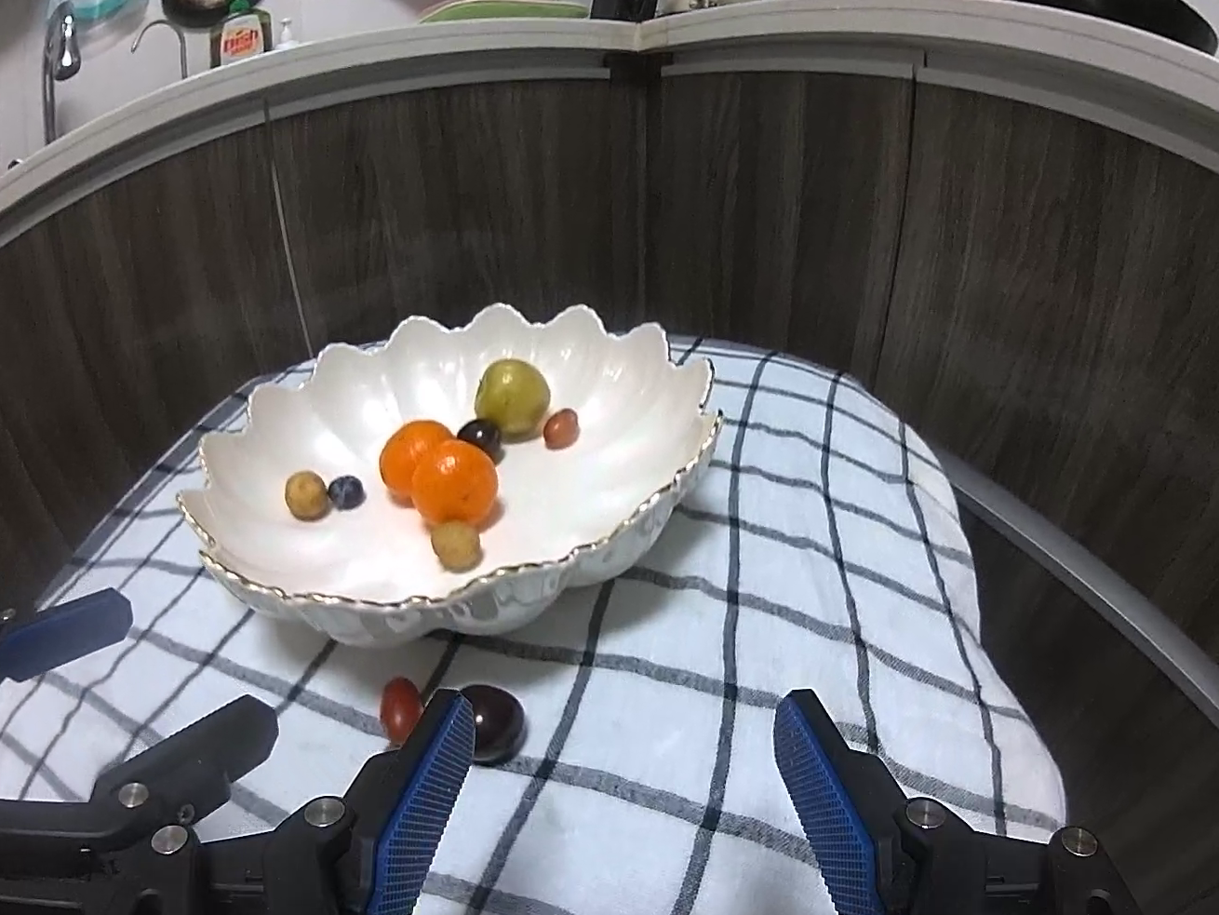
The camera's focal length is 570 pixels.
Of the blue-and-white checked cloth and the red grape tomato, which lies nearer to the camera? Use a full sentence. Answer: Of the blue-and-white checked cloth and the red grape tomato, the one in front from the camera's view is the blue-and-white checked cloth.
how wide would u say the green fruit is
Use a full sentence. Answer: The physical width of the green fruit comes out to 4.6 cm.
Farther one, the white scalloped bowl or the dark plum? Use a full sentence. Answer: When the white scalloped bowl and the dark plum are compared by camera distance, the farther is the white scalloped bowl.
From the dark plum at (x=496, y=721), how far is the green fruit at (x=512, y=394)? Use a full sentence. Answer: A straight line from the dark plum to the green fruit would be 20.8 cm long.
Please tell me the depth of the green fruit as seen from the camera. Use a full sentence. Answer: In camera coordinates, the green fruit has a depth of 33.0 cm.
